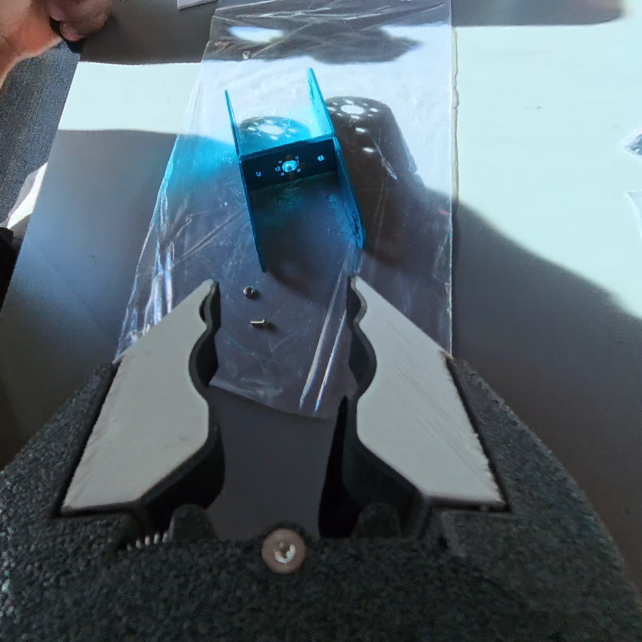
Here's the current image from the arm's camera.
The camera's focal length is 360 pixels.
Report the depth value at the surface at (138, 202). 8.7 in
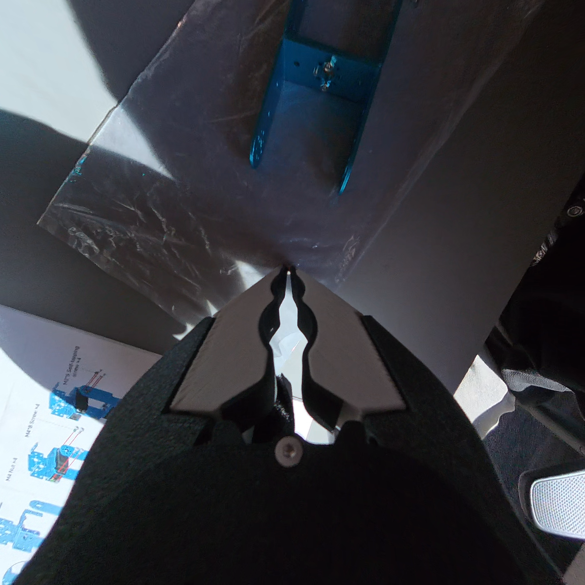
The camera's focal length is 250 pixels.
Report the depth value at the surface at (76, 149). 6.0 in
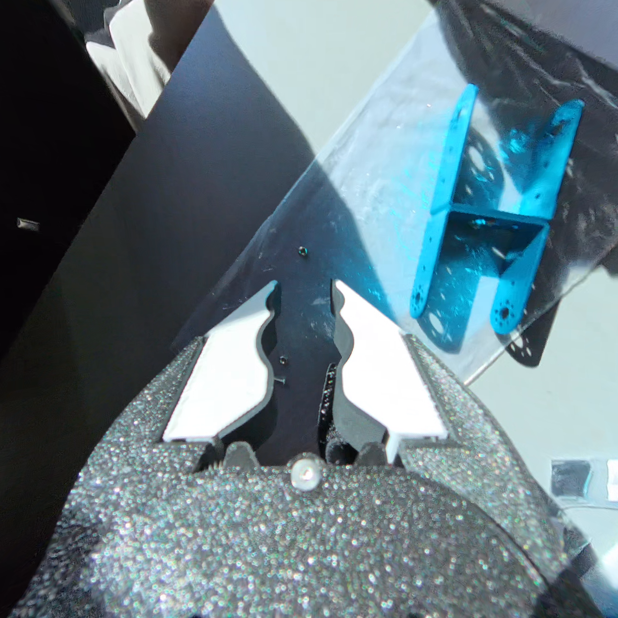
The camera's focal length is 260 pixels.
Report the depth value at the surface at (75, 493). 2.1 in
